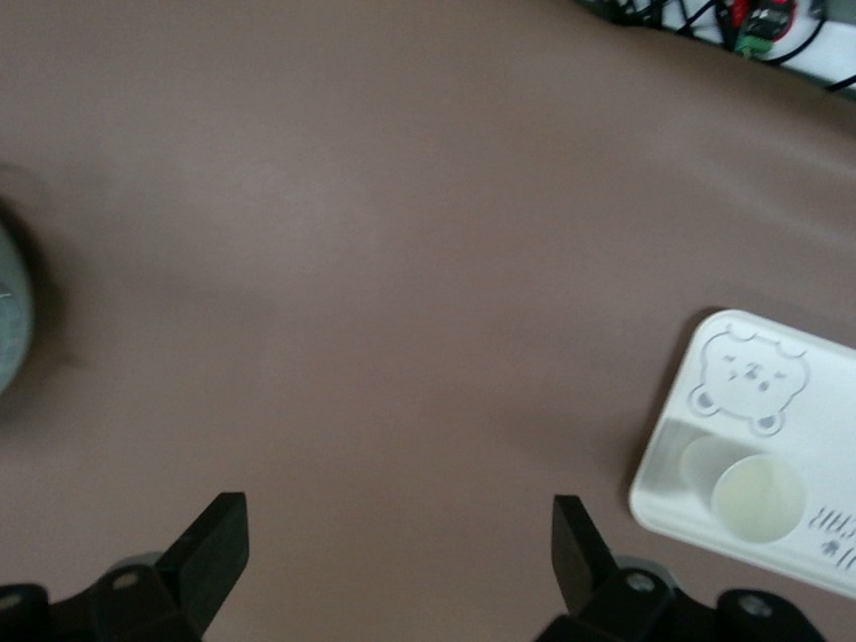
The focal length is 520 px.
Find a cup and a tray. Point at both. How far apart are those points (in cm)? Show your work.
Cup: pixel (756, 496), depth ≈ 40.6 cm
Tray: pixel (803, 368), depth ≈ 48.0 cm
Difference across the image ≈ 13.2 cm
Depth difference = 48.0 − 40.6 = 7.4 cm
Total distance = √(difference across the image² + depth difference²) = √(13.2² + 7.4²) = 15.1 cm
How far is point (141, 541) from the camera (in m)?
0.521
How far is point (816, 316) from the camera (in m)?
0.478
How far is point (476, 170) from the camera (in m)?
0.473
